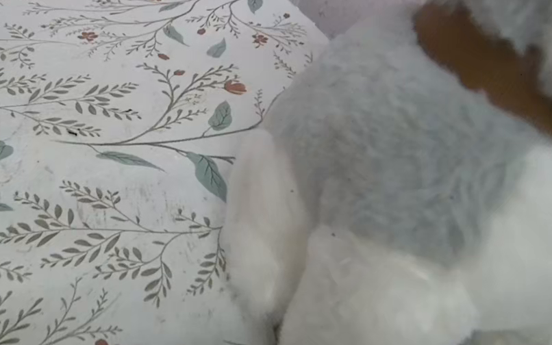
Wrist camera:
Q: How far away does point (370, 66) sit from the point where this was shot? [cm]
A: 15.3
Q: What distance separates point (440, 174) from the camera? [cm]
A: 13.6
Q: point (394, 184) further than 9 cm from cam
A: Yes
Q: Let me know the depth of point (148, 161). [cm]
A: 26.3
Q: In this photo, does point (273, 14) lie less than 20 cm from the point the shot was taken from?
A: No
